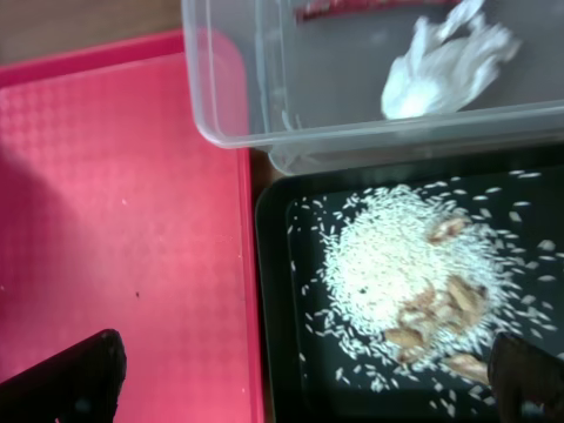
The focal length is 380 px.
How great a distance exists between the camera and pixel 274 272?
0.910ft

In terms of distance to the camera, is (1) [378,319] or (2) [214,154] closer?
(1) [378,319]

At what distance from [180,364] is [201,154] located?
0.570 ft

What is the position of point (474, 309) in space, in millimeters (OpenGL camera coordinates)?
(129, -66, -247)

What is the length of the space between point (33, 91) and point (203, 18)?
0.247 metres

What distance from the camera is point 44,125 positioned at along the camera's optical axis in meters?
0.365

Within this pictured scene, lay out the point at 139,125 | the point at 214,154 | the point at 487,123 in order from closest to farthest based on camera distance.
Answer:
the point at 487,123 < the point at 214,154 < the point at 139,125

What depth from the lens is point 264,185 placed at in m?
0.296

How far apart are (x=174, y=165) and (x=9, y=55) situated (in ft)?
0.708

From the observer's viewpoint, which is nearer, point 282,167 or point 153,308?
point 282,167

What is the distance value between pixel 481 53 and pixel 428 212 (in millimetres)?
107

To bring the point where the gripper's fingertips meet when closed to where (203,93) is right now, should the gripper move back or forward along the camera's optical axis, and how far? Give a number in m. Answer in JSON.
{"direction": "forward", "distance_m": 0.111}

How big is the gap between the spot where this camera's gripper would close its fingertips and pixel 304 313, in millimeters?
198

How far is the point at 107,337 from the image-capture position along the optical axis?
9.0cm

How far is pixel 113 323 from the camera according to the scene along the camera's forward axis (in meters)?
0.339

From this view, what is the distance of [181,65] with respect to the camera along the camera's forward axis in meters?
0.323

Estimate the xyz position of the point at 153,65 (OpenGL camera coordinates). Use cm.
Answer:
(-10.9, 12.5, -33.2)

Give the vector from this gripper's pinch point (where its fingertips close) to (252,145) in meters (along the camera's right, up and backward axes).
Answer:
(-0.021, 0.069, -0.105)

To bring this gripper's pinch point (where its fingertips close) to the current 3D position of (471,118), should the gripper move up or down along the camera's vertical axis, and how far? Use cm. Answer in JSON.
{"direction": "up", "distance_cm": 7.7}

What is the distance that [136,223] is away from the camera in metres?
0.334

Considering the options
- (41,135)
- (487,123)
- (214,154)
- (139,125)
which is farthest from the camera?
(41,135)

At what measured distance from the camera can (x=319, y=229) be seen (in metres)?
0.286

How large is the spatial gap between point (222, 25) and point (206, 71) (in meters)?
0.039

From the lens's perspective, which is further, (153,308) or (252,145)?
(153,308)

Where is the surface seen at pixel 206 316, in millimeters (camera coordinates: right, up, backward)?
(-61, -85, -313)

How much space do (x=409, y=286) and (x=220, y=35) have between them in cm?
20.1

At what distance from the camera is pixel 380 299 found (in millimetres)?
267
